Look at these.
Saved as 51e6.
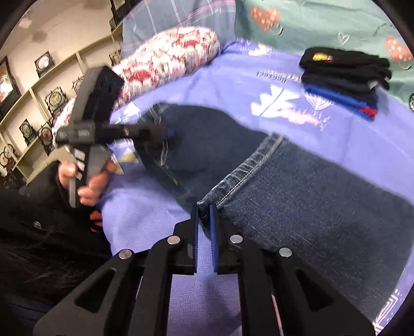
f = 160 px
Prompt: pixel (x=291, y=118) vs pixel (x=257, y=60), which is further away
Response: Pixel (x=257, y=60)

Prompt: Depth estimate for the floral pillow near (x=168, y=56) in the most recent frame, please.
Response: 0.54 m

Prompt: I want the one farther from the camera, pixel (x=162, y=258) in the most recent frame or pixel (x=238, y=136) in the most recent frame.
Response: Pixel (x=238, y=136) in the most recent frame

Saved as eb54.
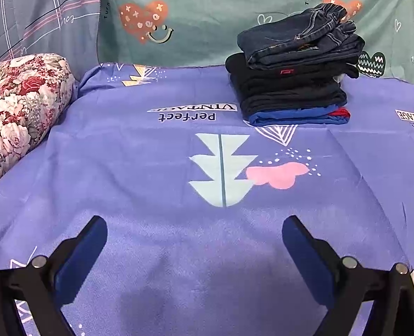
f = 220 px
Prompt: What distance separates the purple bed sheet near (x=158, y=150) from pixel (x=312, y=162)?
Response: 0.24 m

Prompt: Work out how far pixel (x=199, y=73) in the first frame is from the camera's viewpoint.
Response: 0.56 m

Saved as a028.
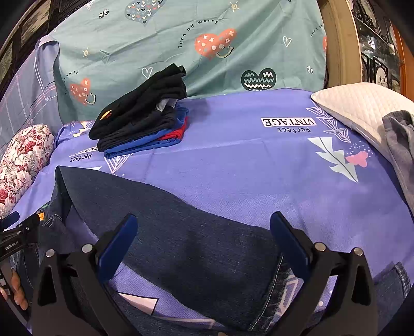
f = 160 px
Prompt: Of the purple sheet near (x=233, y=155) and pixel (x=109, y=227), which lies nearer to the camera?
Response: Pixel (x=109, y=227)

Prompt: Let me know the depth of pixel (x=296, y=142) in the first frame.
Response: 0.25 m

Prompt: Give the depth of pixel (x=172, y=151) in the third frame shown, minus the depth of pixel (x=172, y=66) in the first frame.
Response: -0.20 m

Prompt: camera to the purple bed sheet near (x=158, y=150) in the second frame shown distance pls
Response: 0.33 m

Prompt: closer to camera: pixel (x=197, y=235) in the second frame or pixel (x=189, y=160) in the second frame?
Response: Pixel (x=197, y=235) in the second frame

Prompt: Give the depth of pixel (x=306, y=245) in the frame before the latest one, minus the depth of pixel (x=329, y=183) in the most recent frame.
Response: -0.13 m

